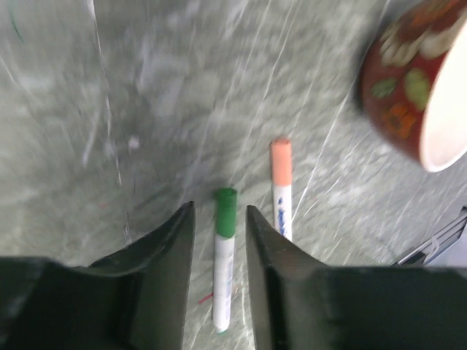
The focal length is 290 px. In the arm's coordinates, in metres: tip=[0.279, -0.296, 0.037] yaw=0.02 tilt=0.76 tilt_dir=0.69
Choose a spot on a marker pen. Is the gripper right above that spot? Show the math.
Marker pen: at (226, 220)
Where the gripper would land: (199, 194)
Offset right in the picture ≈ 0.015 m
Offset up in the picture ≈ -0.020 m
Picture right, in the arm's axes = (cos(yaw), sin(yaw)) = (cos(0.02), sin(0.02)) = (1.000, 0.020)
Picture up, in the arm's axes = (-sin(yaw), cos(yaw)) = (-0.020, 1.000)
Move = offset right × picture right + offset up × picture up = 0.015 × (1.000, 0.020) + (-0.020) × (-0.020, 1.000) = (0.015, -0.020) m
Target = tip + move = (0.279, -0.296) + (0.015, -0.020) = (0.294, -0.316) m
Length of the move = √(0.015² + (-0.020)²) = 0.025 m
Lined up (within 0.02 m)? 0.025 ≥ 0.02, so no
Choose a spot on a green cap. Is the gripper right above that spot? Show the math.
Green cap: at (226, 196)
Where the gripper would land: (199, 194)
Offset right in the picture ≈ 0.015 m
Offset up in the picture ≈ -0.003 m
Picture right, in the arm's axes = (cos(yaw), sin(yaw)) = (cos(0.02), sin(0.02)) = (1.000, 0.020)
Picture up, in the arm's axes = (-sin(yaw), cos(yaw)) = (-0.020, 1.000)
Move = offset right × picture right + offset up × picture up = 0.015 × (1.000, 0.020) + (-0.003) × (-0.020, 1.000) = (0.015, -0.003) m
Target = tip + move = (0.279, -0.296) + (0.015, -0.003) = (0.294, -0.299) m
Length of the move = √(0.015² + (-0.003)²) = 0.015 m
Lined up (within 0.02 m)? 0.015 < 0.02, so yes
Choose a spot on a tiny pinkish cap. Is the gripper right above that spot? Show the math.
Tiny pinkish cap: at (281, 147)
Where the gripper would land: (199, 194)
Offset right in the picture ≈ 0.053 m
Offset up in the picture ≈ 0.020 m
Picture right, in the arm's axes = (cos(yaw), sin(yaw)) = (cos(0.02), sin(0.02)) = (1.000, 0.020)
Picture up, in the arm's axes = (-sin(yaw), cos(yaw)) = (-0.020, 1.000)
Move = offset right × picture right + offset up × picture up = 0.053 × (1.000, 0.020) + 0.020 × (-0.020, 1.000) = (0.053, 0.021) m
Target = tip + move = (0.279, -0.296) + (0.053, 0.021) = (0.332, -0.275) m
Length of the move = √(0.053² + 0.021²) = 0.057 m
Lined up (within 0.02 m)? 0.057 ≥ 0.02, so no
